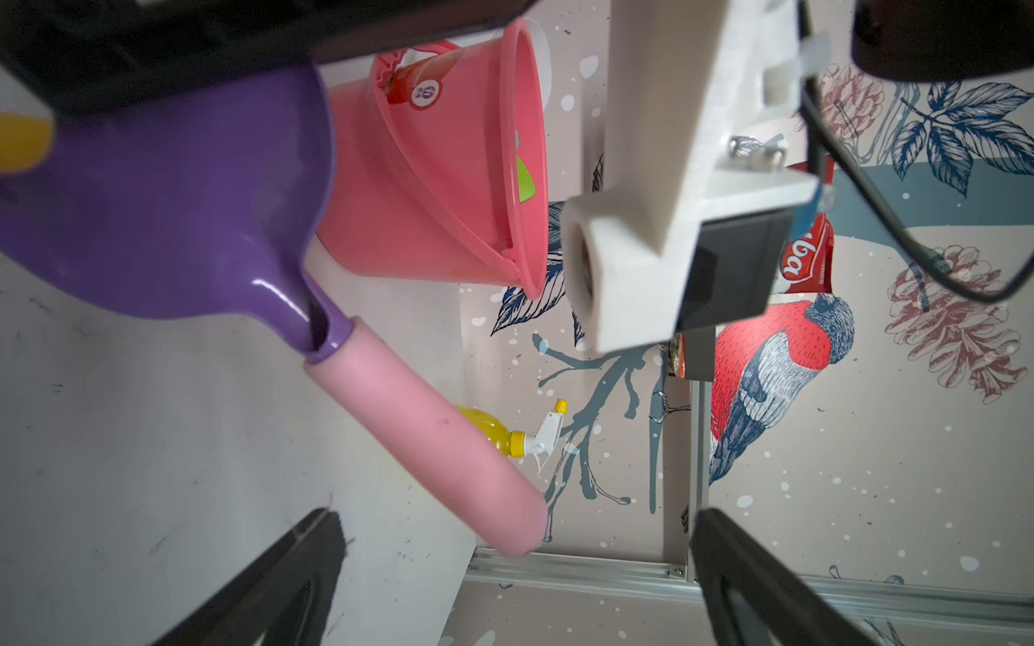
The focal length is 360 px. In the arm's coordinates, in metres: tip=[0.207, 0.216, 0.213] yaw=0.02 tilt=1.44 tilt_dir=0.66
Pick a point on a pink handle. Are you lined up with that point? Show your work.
Pink handle: at (414, 422)
Spot straight below the gripper: left of the image
Error right in the image ≈ -0.009 m (measured in the arm's xy plane; from this camera angle, the point appears right of the landing spot)
Error up in the image ≈ 0.025 m
Image right, in the arm's axes = (cos(yaw), sin(yaw)) = (cos(0.02), sin(0.02)) = (1.000, 0.020)
Image up, in the arm's axes = (-sin(yaw), cos(yaw)) = (-0.020, 1.000)
Move = error right × image right + error up × image up = -0.009 × (1.000, 0.020) + 0.025 × (-0.020, 1.000) = (-0.009, 0.025) m
Goal = tip + move = (0.207, 0.216) + (-0.009, 0.025) = (0.198, 0.241) m
Length of the move = √((-0.009)² + 0.025²) = 0.027 m
Lined up (within 0.02 m)? 0.027 ≥ 0.02, so no
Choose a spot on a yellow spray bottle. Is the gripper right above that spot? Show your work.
Yellow spray bottle: at (518, 442)
Spot straight below the gripper: left of the image
Error right in the image ≈ 0.366 m
Error up in the image ≈ -0.032 m
Image right, in the arm's axes = (cos(yaw), sin(yaw)) = (cos(0.02), sin(0.02)) = (1.000, 0.020)
Image up, in the arm's axes = (-sin(yaw), cos(yaw)) = (-0.020, 1.000)
Move = error right × image right + error up × image up = 0.366 × (1.000, 0.020) + (-0.032) × (-0.020, 1.000) = (0.367, -0.025) m
Goal = tip + move = (0.207, 0.216) + (0.367, -0.025) = (0.574, 0.191) m
Length of the move = √(0.367² + (-0.025)²) = 0.368 m
Lined up (within 0.02 m)? 0.368 ≥ 0.02, so no
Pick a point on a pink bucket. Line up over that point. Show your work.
Pink bucket: at (439, 207)
Spot straight below the gripper: left of the image
Error right in the image ≈ 0.104 m
Error up in the image ≈ 0.137 m
Image right, in the arm's axes = (cos(yaw), sin(yaw)) = (cos(0.02), sin(0.02)) = (1.000, 0.020)
Image up, in the arm's axes = (-sin(yaw), cos(yaw)) = (-0.020, 1.000)
Move = error right × image right + error up × image up = 0.104 × (1.000, 0.020) + 0.137 × (-0.020, 1.000) = (0.101, 0.139) m
Goal = tip + move = (0.207, 0.216) + (0.101, 0.139) = (0.308, 0.355) m
Length of the move = √(0.101² + 0.139²) = 0.172 m
Already lined up (within 0.02 m)? 0.172 ≥ 0.02, so no
